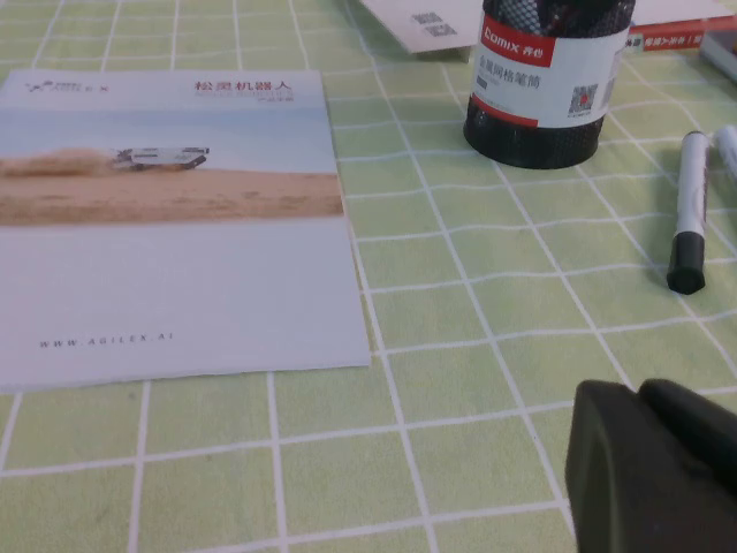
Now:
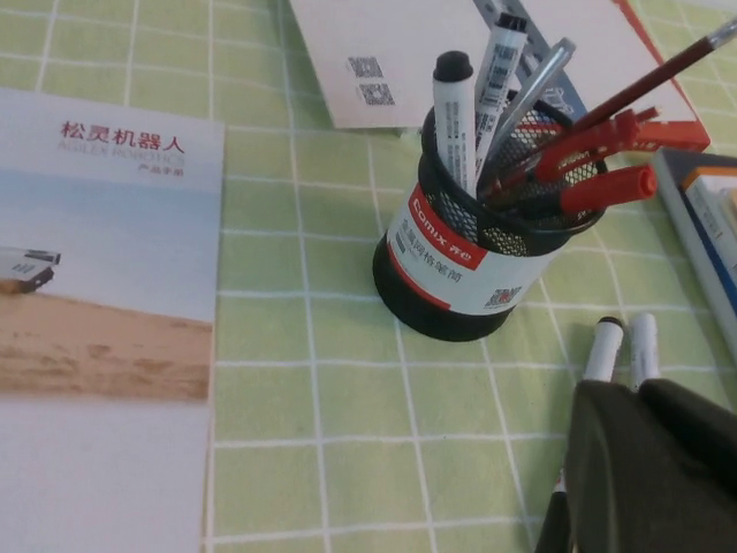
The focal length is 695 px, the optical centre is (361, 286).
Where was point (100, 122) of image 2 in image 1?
[223, 80]
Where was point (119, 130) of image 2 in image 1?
[238, 83]
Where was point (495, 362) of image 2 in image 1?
[593, 176]
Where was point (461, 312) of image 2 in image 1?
[549, 127]
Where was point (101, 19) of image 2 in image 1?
[212, 31]
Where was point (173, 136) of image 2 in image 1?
[281, 81]
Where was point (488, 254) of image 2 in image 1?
[557, 41]
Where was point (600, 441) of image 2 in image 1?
on the gripper
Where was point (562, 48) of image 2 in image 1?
out of view
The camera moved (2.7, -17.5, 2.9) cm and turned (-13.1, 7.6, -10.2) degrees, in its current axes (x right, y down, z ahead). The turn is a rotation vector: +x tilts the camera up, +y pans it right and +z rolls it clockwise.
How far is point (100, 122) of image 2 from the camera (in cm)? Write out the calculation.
Same point in image 1: (223, 80)
Lens distortion: small
Corrected for the turn = (223, 80) rotated by (13.1, -7.6, 10.2) degrees = (164, -154)
Parallax in y = -154 − 122 = -276 px
Pixels from centre = -154 − 286 = -440 px
Depth = (focal length × move down − pixels from centre × move ahead) / parallax = (695 × (-17.5) − (-440) × 2.9) / (-276) = (-12162.5 − (-1276)) / (-276) = -10886.5 / (-276) = 39.4 cm
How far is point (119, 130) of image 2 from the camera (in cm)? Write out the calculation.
Same point in image 1: (238, 83)
Lens distortion: small
Corrected for the turn = (238, 83) rotated by (13.1, -7.6, 10.2) degrees = (181, -146)
Parallax in y = -146 − 130 = -276 px
Pixels from centre = -146 − 286 = -432 px
Depth = (focal length × move down − pixels from centre × move ahead) / parallax = (695 × (-17.5) − (-432) × 2.9) / (-276) = (-12162.5 − (-1252.8)) / (-276) = -10909.7 / (-276) = 39.5 cm
